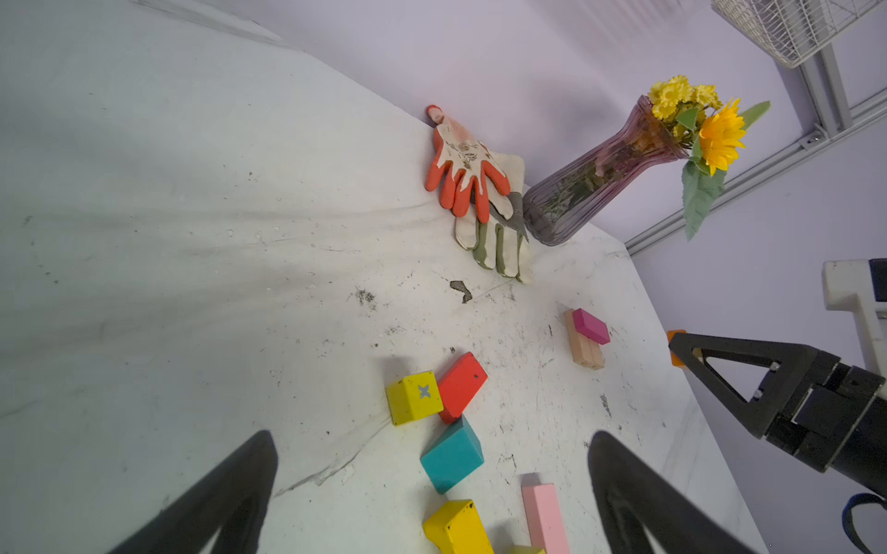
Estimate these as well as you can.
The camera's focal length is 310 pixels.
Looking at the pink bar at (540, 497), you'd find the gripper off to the left in this shot.
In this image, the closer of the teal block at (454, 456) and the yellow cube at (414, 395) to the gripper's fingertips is the yellow cube.
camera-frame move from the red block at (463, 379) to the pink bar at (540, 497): 2.6 in to the right, 3.7 in down and 0.4 in back
